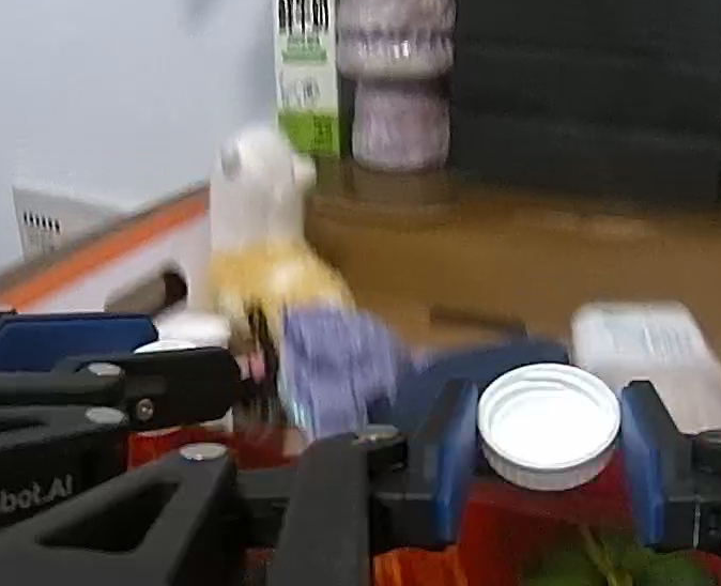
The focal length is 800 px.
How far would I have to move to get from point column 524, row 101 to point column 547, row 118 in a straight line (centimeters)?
2.6 cm
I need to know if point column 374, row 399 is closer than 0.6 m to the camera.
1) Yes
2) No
1
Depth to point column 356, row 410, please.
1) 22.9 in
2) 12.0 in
2
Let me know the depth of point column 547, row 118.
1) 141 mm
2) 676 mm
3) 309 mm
2
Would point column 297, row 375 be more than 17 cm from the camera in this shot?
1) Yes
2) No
1
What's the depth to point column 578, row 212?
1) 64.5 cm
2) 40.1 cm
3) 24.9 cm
1
